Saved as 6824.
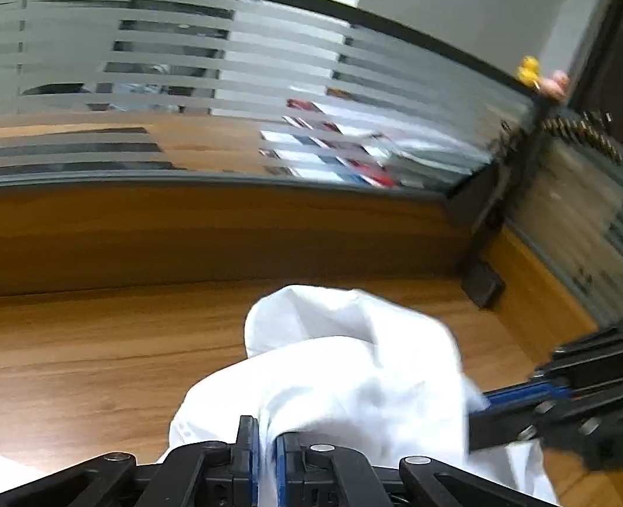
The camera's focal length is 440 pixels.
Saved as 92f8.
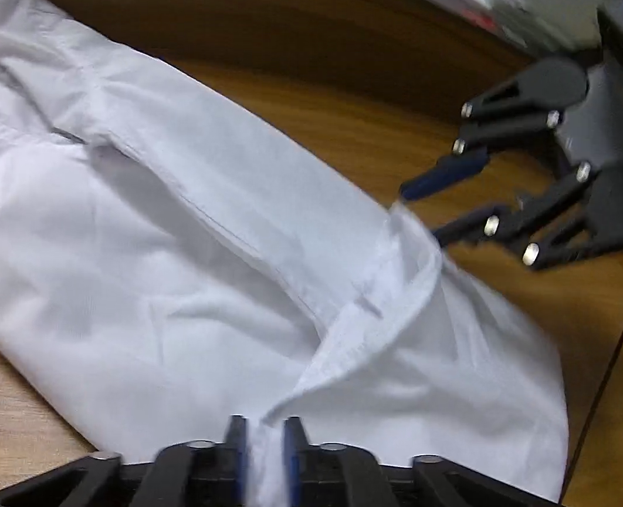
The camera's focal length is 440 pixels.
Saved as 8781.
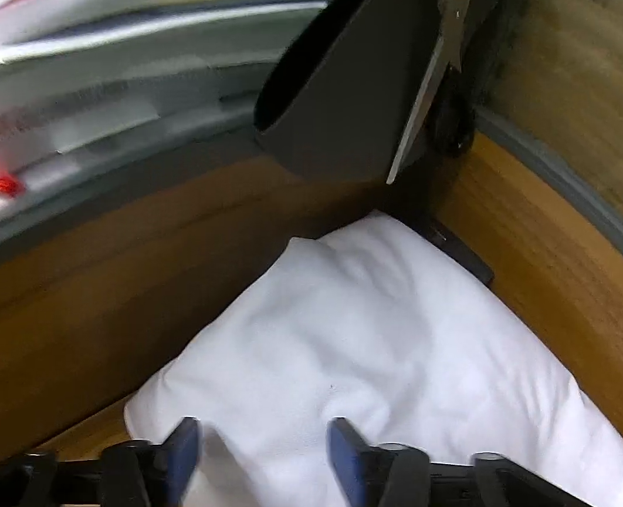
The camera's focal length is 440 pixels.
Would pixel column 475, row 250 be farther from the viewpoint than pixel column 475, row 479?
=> yes
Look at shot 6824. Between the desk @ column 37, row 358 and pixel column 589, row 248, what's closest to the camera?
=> the desk @ column 37, row 358
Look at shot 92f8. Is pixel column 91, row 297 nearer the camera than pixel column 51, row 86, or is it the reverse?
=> pixel column 91, row 297
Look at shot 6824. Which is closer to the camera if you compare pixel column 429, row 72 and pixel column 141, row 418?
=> pixel column 141, row 418
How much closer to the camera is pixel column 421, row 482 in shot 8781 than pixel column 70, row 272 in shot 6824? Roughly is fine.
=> 325mm
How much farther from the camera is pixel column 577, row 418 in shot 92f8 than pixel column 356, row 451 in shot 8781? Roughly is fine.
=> 148mm
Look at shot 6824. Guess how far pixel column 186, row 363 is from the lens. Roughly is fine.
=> 396mm
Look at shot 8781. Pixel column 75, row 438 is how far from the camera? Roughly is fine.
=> 187mm
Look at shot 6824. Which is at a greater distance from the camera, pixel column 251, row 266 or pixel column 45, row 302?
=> pixel column 251, row 266
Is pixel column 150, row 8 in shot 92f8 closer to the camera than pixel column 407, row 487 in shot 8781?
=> no
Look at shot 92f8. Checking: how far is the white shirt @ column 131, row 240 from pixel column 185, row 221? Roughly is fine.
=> 24mm
